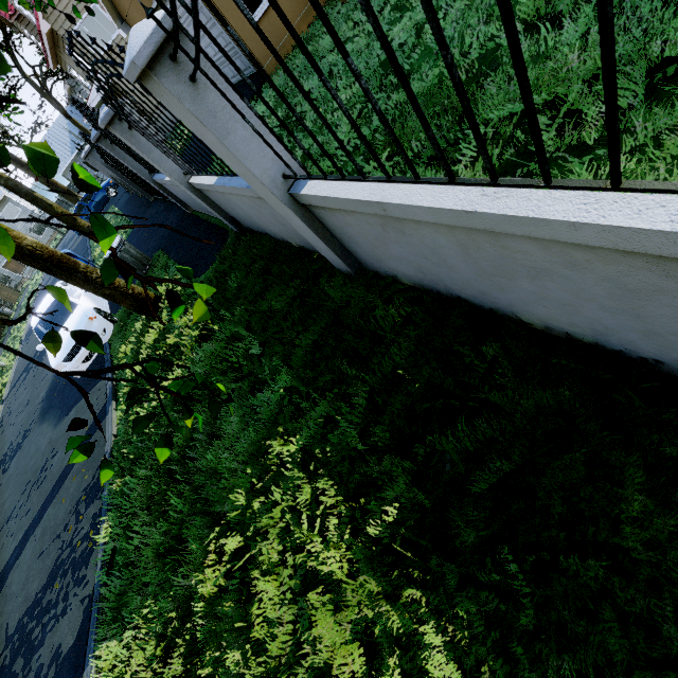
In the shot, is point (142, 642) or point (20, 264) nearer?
point (142, 642)

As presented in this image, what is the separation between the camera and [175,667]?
2914mm

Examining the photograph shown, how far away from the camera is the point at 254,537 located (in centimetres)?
322

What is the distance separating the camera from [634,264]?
4.36 feet

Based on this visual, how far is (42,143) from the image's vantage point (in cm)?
96

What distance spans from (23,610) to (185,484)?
4.09 meters

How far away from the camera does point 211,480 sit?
3795 mm

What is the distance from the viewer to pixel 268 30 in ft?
29.1

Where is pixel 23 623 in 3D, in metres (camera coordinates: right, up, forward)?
(-4.77, -4.31, 5.13)

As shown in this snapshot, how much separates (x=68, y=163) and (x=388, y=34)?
181ft

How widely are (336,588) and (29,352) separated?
21064mm

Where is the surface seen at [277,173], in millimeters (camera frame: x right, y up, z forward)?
(-532, 1423, 2910)

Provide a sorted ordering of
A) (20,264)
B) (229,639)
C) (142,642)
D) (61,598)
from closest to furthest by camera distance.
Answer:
(229,639) → (142,642) → (61,598) → (20,264)

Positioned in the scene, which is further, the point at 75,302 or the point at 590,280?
the point at 75,302

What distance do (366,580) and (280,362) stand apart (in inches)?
87.8

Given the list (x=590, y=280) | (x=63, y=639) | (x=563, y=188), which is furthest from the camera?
(x=63, y=639)

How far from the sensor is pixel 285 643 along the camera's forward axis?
8.07ft

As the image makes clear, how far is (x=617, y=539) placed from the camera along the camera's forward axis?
1.67 meters

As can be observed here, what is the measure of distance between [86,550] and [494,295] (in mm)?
6445

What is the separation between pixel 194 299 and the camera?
20.6 ft

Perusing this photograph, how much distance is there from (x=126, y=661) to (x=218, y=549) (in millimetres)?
1791

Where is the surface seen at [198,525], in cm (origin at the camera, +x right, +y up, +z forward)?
(-146, -195, 353)

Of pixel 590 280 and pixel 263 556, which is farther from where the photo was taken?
pixel 263 556
